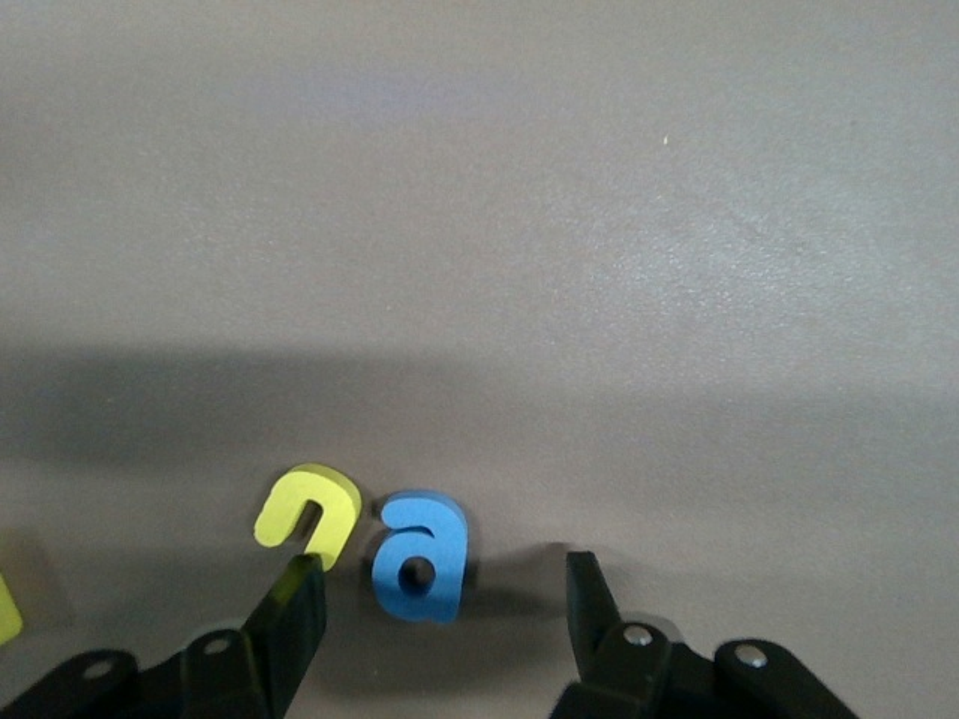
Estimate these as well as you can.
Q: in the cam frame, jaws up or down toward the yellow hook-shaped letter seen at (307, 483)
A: Up.
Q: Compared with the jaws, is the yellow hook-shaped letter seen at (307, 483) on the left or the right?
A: Left.
